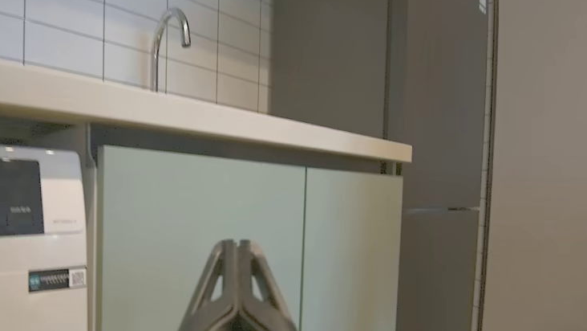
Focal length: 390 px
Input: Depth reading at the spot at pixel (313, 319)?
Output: 70.4 cm
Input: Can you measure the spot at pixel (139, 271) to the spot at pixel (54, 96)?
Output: 22.6 cm
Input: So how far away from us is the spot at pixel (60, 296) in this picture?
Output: 38.1 cm
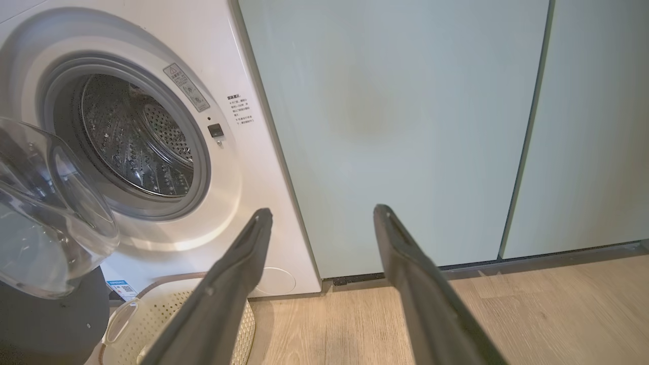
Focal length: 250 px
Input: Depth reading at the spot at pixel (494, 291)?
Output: 58.2 cm
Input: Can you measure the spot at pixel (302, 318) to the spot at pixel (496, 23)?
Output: 68.7 cm
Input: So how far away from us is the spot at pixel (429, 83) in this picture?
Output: 36.3 cm
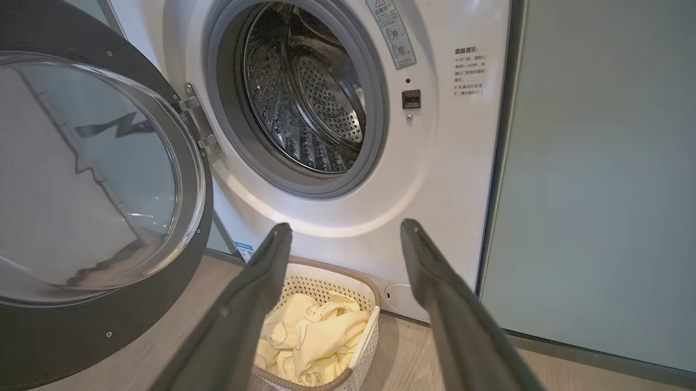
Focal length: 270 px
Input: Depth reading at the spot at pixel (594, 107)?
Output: 23.3 cm
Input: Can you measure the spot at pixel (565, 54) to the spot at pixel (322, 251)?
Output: 47.3 cm
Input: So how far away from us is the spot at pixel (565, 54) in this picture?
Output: 22.0 cm
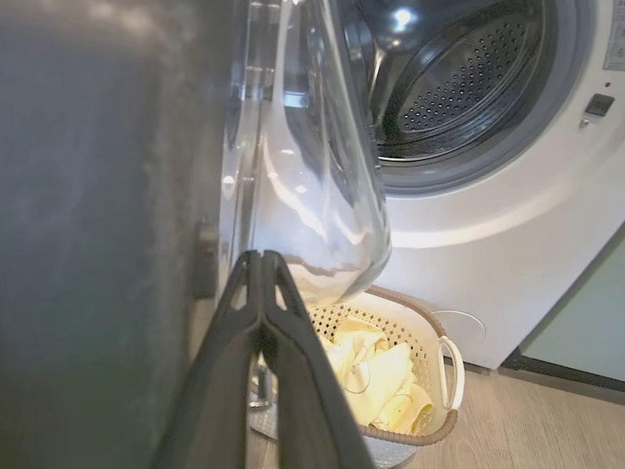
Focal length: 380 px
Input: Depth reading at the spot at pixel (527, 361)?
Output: 69.7 cm
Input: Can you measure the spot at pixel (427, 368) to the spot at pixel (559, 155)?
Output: 32.5 cm
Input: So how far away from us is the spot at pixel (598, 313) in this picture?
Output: 58.7 cm
